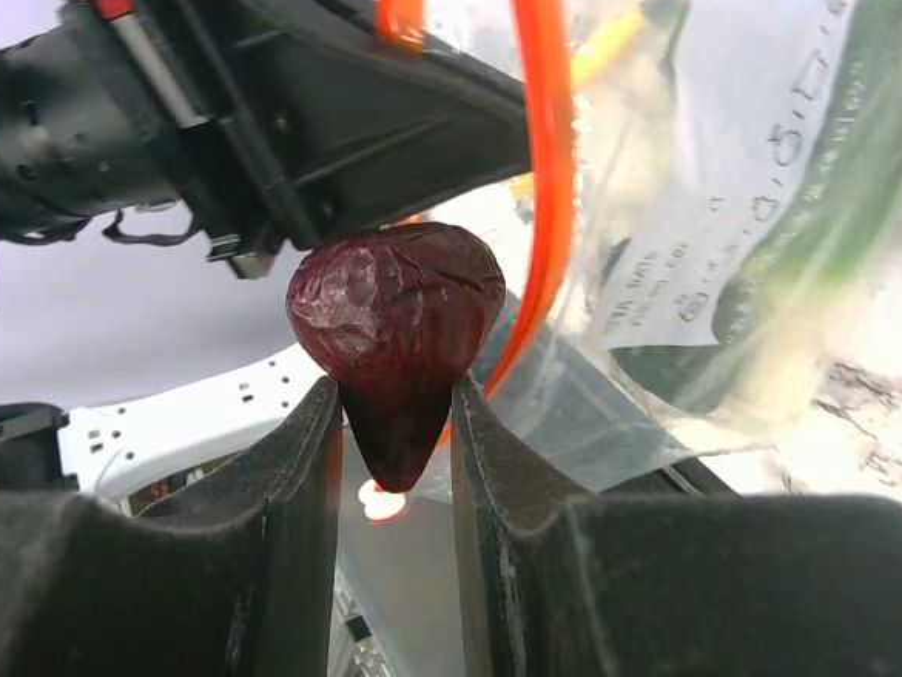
[INFO] the dark red fruit near column 395, row 309 range from camera: 129 mm
